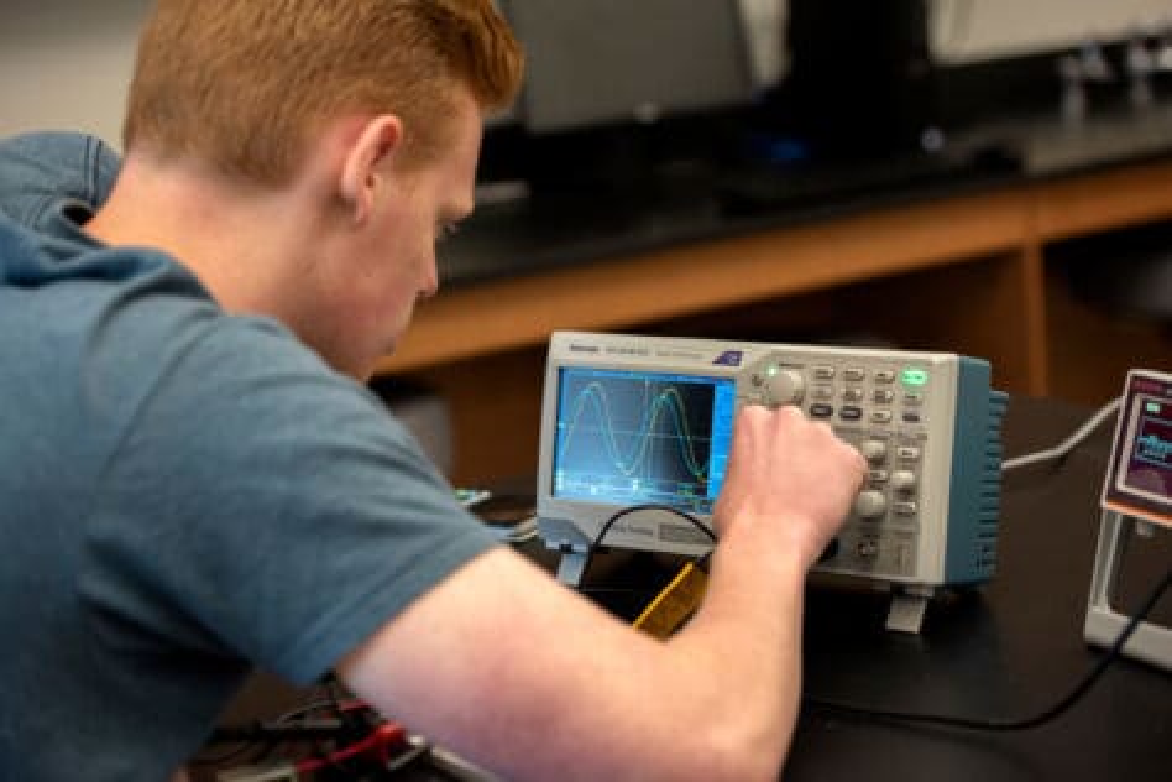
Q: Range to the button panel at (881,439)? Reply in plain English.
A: The button panel at (881,439) sits about 1.70 m away.
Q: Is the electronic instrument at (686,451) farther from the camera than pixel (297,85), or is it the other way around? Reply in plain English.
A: The electronic instrument at (686,451), it's more distant.
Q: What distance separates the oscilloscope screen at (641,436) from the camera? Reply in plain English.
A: It's roughly 1.78 m from the lens.
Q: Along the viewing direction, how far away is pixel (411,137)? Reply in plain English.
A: I'd say 1.56 m.
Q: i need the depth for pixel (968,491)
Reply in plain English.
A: Roughly 1.70 m.
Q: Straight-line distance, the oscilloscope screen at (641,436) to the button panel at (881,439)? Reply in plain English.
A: Looks like 0.18 m.
